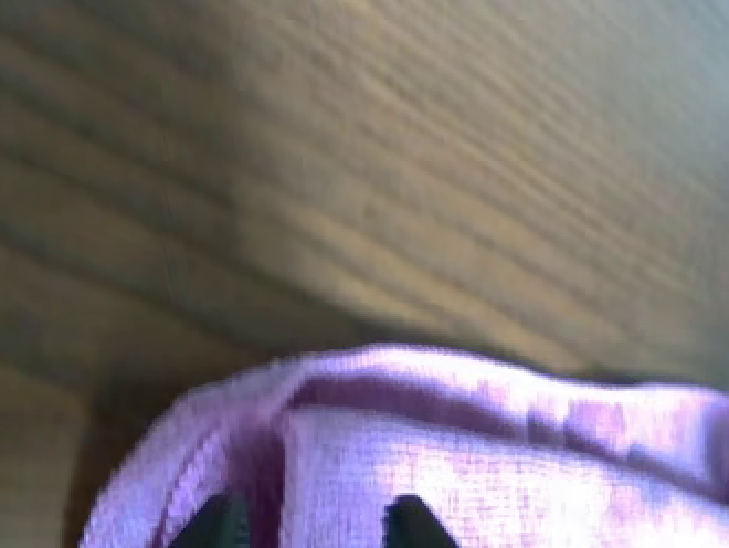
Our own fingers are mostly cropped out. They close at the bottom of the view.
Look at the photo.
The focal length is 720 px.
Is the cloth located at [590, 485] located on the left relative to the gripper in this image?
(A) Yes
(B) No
(B) No

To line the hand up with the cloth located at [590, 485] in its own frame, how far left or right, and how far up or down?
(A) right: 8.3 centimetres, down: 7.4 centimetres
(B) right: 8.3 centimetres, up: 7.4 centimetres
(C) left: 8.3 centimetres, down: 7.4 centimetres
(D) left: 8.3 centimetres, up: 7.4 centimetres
(A) right: 8.3 centimetres, down: 7.4 centimetres

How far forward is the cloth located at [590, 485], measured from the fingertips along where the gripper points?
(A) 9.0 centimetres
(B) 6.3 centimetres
(A) 9.0 centimetres

